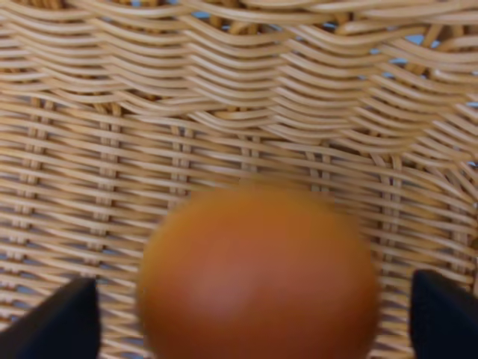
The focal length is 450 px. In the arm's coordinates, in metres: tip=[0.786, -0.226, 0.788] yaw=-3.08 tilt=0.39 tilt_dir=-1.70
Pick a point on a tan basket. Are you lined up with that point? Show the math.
Tan basket: pixel (138, 104)
Where the gripper would land: (255, 298)
Offset right in the image ≈ -0.034 m
Offset up in the image ≈ 0.055 m
Image right, in the arm's axes = (cos(yaw), sin(yaw)) = (cos(-3.08), sin(-3.08)) = (-0.998, -0.062)
Image up, in the arm's axes = (-sin(yaw), cos(yaw)) = (0.062, -0.998)
Move = offset right · image right + offset up · image up = -0.034 · (-0.998, -0.062) + 0.055 · (0.062, -0.998) = (0.037, -0.053) m
New position = tip + move = (0.786, -0.226) + (0.037, -0.053) = (0.823, -0.279) m
Length of the move = √(0.037² + (-0.053)²) = 0.065 m
Lined up (within 0.02 m)? 0.065 ≥ 0.02, so no
